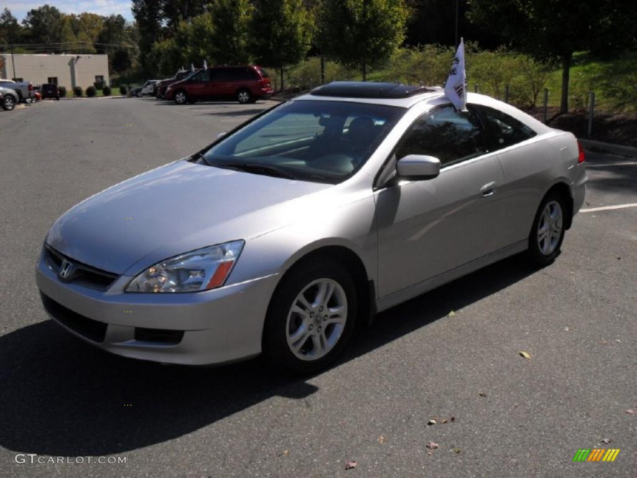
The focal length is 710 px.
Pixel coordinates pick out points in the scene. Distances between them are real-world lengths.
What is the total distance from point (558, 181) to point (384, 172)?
2053 mm

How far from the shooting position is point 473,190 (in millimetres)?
4945

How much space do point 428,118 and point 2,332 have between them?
3.20 m

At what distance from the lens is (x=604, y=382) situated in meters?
4.00

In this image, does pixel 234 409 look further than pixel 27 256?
No

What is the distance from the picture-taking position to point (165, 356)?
3574 mm

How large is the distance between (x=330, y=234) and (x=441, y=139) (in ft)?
4.70

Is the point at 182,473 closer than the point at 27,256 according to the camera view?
Yes

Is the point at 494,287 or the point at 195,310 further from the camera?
the point at 494,287

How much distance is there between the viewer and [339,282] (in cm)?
407

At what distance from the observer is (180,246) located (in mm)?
3639

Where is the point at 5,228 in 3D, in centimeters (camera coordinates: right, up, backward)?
(-335, 12, -758)

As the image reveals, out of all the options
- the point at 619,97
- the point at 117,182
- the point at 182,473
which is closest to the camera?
the point at 182,473

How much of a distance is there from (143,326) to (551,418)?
2115mm

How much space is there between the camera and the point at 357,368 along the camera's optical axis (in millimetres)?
4180

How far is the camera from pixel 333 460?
3223 mm

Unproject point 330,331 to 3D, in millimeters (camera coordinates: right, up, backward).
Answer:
(68, -543, -4156)

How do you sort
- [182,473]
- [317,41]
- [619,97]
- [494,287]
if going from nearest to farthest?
[182,473], [494,287], [619,97], [317,41]

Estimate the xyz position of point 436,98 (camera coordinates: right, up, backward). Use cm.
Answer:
(84, 100, -504)

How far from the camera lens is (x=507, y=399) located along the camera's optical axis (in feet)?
12.5

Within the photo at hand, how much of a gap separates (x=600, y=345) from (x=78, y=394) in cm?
318

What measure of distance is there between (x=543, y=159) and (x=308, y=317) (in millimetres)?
2742

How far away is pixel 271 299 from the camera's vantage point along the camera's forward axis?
3.72 m
